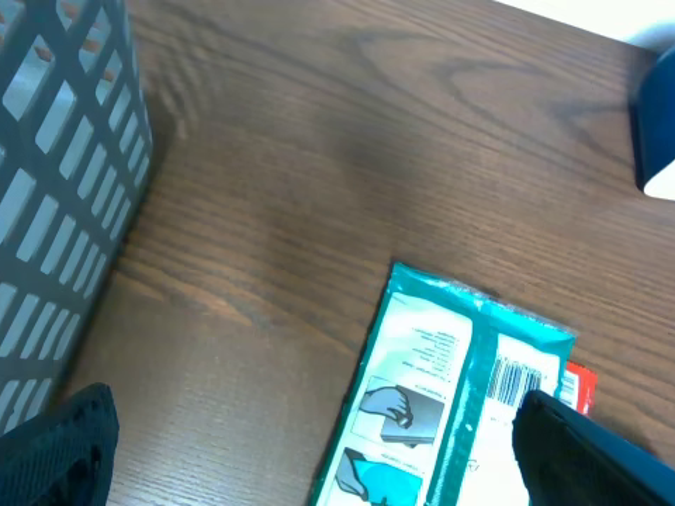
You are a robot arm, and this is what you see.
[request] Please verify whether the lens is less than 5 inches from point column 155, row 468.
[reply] No
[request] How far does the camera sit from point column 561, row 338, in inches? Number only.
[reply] 12.8
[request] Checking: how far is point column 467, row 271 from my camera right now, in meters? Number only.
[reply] 0.345
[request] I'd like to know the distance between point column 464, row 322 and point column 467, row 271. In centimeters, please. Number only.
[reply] 4.4
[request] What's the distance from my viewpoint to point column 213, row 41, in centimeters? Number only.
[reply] 37.0
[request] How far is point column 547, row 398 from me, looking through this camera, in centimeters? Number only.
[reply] 8.9
